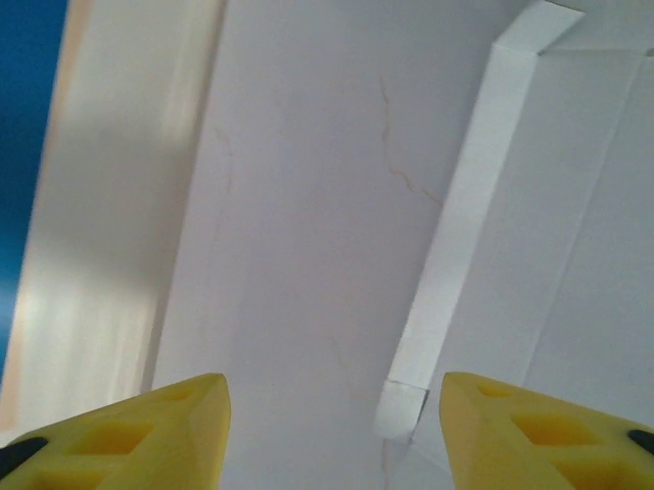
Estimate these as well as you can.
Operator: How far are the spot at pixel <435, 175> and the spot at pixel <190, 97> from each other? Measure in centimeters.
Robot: 30
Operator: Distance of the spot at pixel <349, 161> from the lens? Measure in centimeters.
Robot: 29
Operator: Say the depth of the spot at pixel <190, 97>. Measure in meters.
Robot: 0.42
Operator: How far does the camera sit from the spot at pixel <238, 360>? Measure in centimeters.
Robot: 35
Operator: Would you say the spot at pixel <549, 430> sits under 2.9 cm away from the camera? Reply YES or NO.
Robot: NO
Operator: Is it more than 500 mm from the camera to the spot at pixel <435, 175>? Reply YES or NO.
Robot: NO
